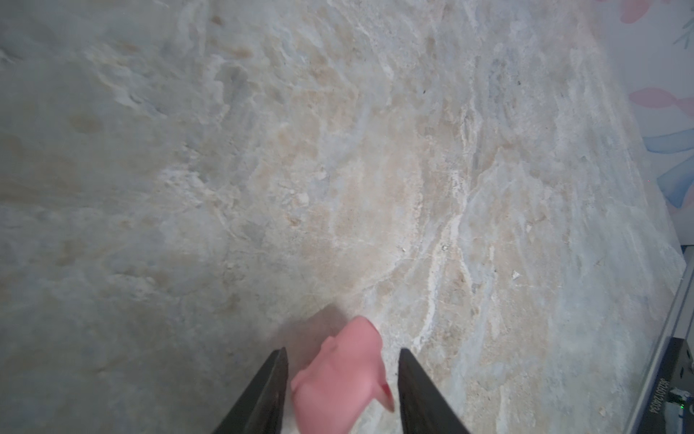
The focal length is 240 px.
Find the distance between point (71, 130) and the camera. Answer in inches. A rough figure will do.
Looks like 3 inches.
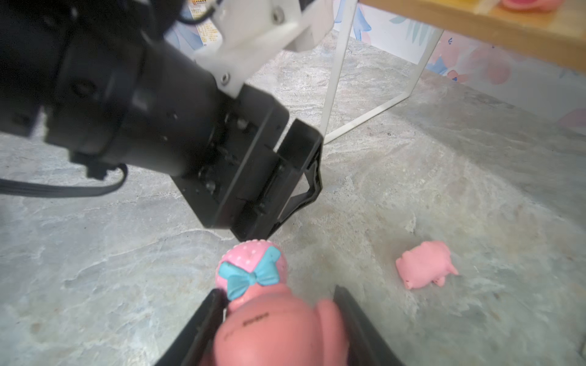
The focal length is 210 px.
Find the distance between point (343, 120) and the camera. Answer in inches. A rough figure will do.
Looks like 13 inches.
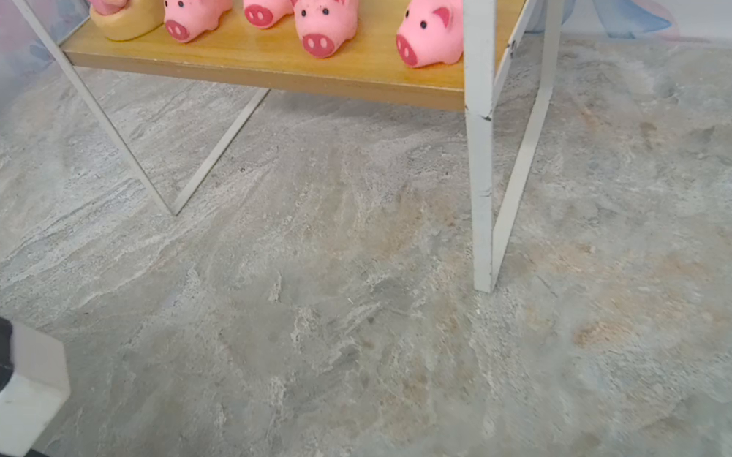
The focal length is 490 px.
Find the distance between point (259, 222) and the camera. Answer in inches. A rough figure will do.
Looks like 16 inches.
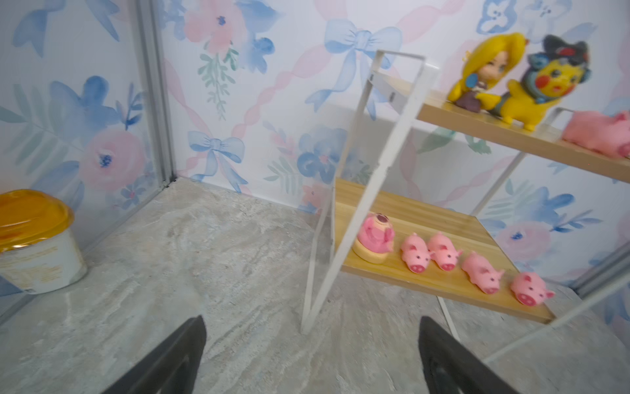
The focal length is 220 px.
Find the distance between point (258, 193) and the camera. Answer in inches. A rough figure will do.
Looks like 23 inches.
